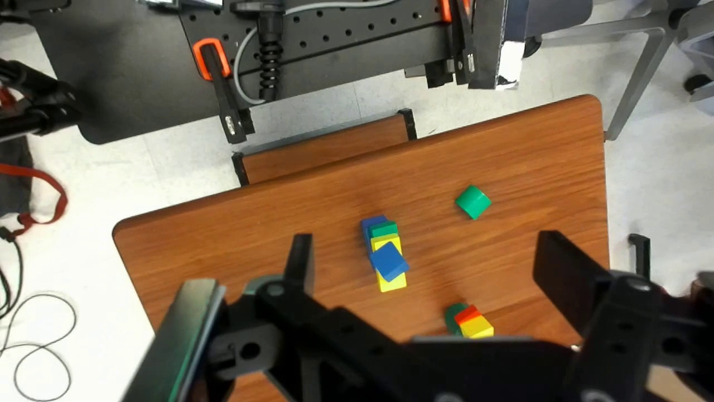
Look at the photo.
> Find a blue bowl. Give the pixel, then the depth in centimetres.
I don't see a blue bowl.
> At which pixel can you see the black workbench, and how far away, in centimetres?
334,64, 46 cm
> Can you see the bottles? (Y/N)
N
